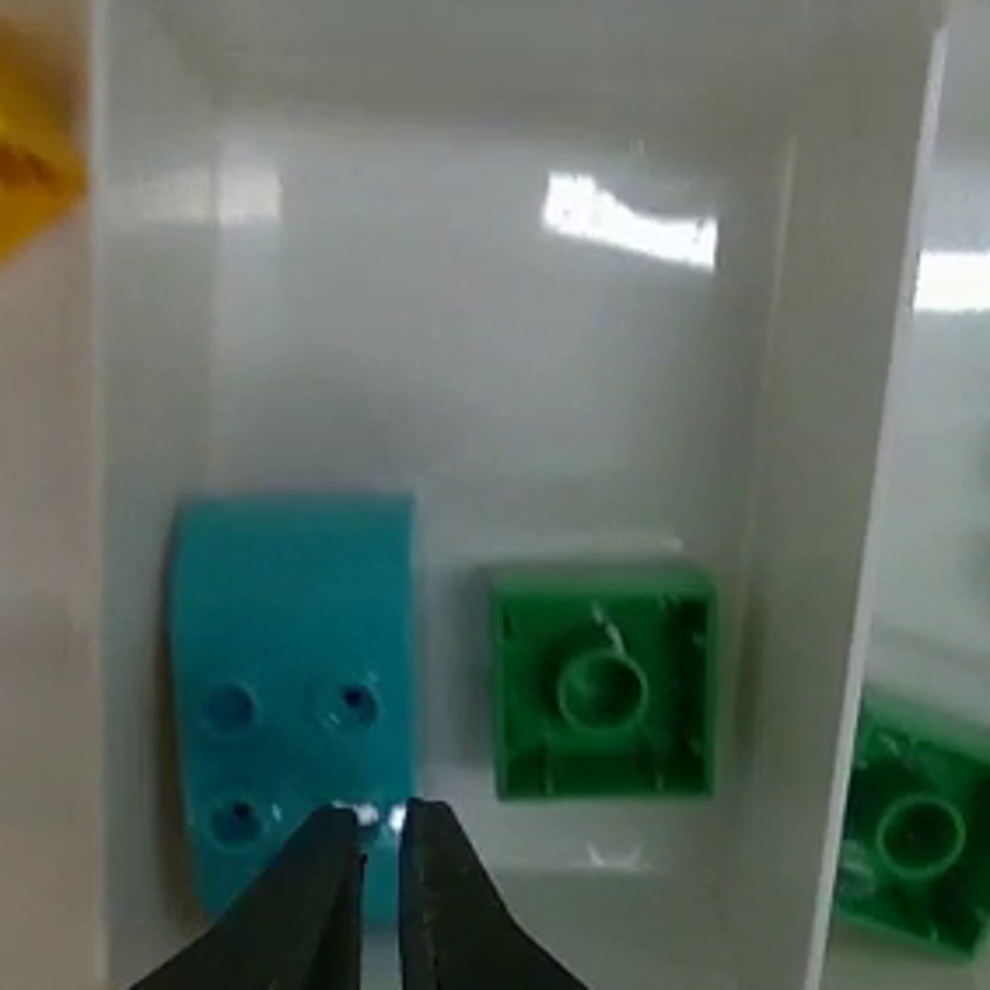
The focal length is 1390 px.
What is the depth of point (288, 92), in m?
0.198
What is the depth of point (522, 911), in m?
0.235
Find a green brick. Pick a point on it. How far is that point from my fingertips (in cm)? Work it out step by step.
Where the fingertips would meet: at (381, 833), depth ≈ 14.9 cm
Green brick: at (606, 652), depth ≈ 19.9 cm
Ahead = object depth - fingertip depth = 19.9 - 14.9 = 5.0 cm
Right of the fingertips ≈ 3.1 cm
Down from the fingertips ≈ -1.9 cm
Straight-line distance = √(ahead² + right² + down²) = √(5.0² + 3.1² + (-1.9)²) = 6.2 cm
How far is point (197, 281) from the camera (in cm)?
19.7
